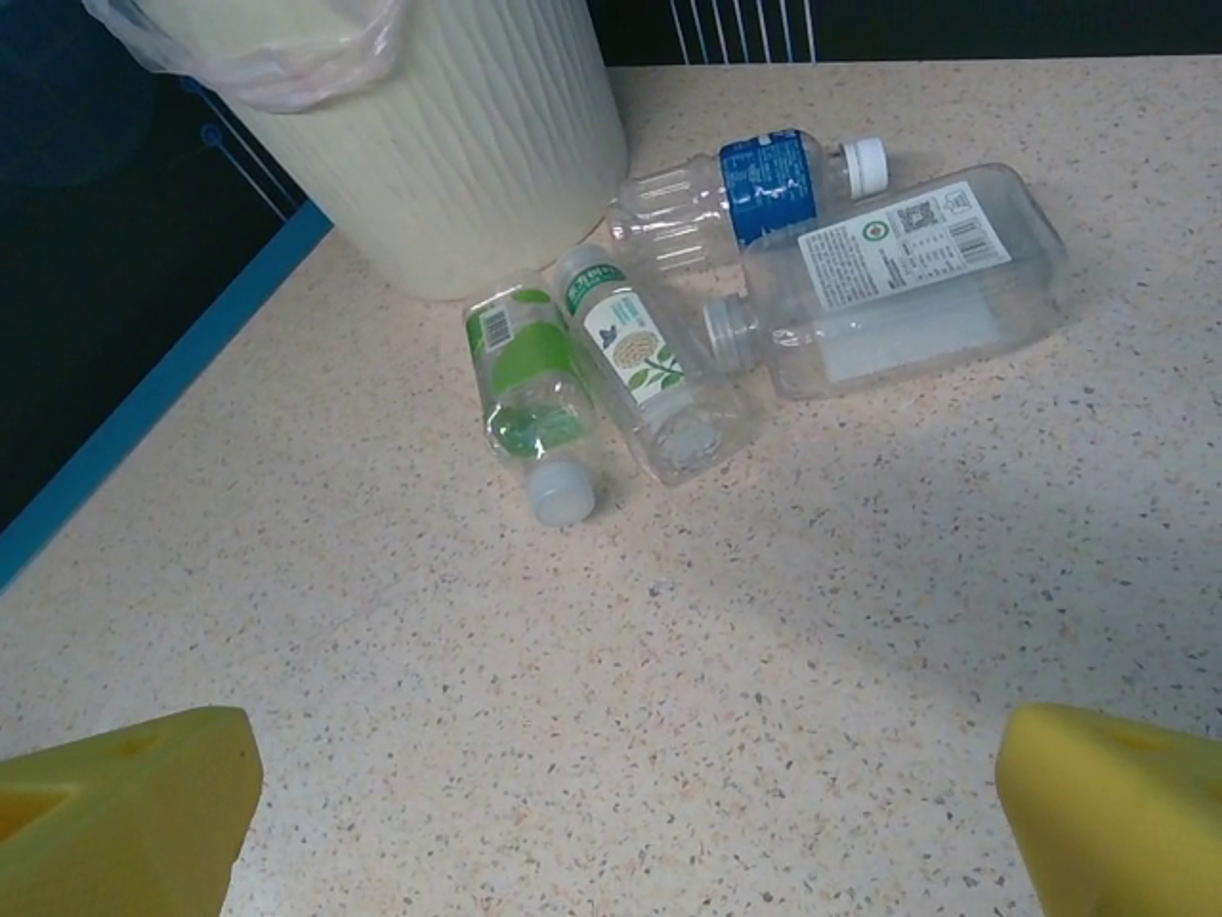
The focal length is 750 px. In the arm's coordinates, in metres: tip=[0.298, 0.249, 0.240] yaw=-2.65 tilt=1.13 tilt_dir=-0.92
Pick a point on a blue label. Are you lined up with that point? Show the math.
Blue label: pixel (766, 172)
Spot straight below the gripper: below the image
Offset right in the image ~ 0.033 m
Offset up in the image ~ 0.347 m
Image right, in the arm's axes = (cos(yaw), sin(yaw)) = (cos(-2.65), sin(-2.65)) = (-0.882, -0.472)
Image up, in the arm's axes = (-sin(yaw), cos(yaw)) = (0.472, -0.882)
Move = offset right * image right + offset up * image up = 0.033 * (-0.882, -0.472) + 0.347 * (0.472, -0.882) = (0.135, -0.322) m
Goal = tip + move = (0.298, 0.249) + (0.135, -0.322) = (0.433, -0.073) m
Length of the move = sqrt(0.135**2 + (-0.322)**2) = 0.349 m
Lined up (within 0.02 m)? 0.349 >= 0.02, so no
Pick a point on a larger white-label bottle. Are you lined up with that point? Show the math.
Larger white-label bottle: pixel (930, 277)
Spot straight below the gripper: below the image
Offset right in the image ~ 0.094 m
Offset up in the image ~ 0.245 m
Image right, in the arm's axes = (cos(yaw), sin(yaw)) = (cos(-2.65), sin(-2.65)) = (-0.882, -0.472)
Image up, in the arm's axes = (-sin(yaw), cos(yaw)) = (0.472, -0.882)
Move = offset right * image right + offset up * image up = 0.094 * (-0.882, -0.472) + 0.245 * (0.472, -0.882) = (0.033, -0.260) m
Goal = tip + move = (0.298, 0.249) + (0.033, -0.260) = (0.331, -0.011) m
Length of the move = sqrt(0.033**2 + (-0.260)**2) = 0.262 m
Lined up (within 0.02 m)? 0.262 >= 0.02, so no
